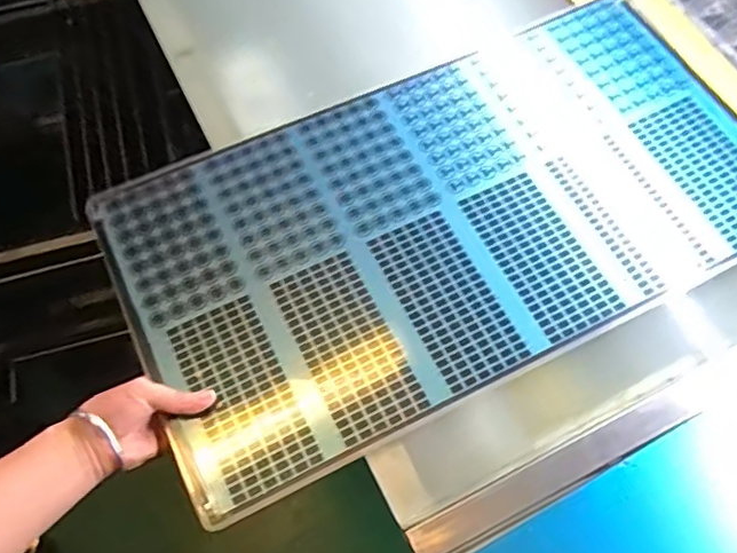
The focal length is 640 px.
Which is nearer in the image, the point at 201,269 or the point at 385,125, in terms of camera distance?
the point at 201,269

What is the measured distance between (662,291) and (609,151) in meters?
0.167

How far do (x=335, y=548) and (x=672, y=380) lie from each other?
0.932 meters

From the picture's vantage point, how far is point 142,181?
0.682 meters

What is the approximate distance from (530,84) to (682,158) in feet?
0.587

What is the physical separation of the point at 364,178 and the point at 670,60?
1.185 feet

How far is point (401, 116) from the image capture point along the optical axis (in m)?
0.692

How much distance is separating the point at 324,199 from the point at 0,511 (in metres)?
0.371

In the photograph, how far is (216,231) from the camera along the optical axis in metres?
0.643

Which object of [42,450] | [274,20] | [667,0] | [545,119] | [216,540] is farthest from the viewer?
[216,540]

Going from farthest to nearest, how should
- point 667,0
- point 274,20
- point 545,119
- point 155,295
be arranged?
point 274,20 > point 667,0 > point 545,119 > point 155,295

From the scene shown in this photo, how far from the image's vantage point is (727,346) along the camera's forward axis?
0.539 metres

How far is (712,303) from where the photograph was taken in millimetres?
554

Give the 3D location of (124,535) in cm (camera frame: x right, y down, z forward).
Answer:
(-45.3, 48.8, 120.7)

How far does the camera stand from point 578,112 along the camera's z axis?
0.674 meters

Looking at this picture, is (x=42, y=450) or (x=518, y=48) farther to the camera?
(x=518, y=48)

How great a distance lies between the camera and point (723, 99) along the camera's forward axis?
2.193ft

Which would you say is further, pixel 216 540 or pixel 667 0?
pixel 216 540

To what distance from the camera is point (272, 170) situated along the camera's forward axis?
0.677 metres

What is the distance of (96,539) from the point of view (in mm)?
1191

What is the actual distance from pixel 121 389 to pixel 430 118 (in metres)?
0.401

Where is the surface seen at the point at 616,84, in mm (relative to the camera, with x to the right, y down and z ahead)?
(268, -204, 692)

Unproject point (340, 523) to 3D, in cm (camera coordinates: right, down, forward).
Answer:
(-5.4, 50.5, 127.5)
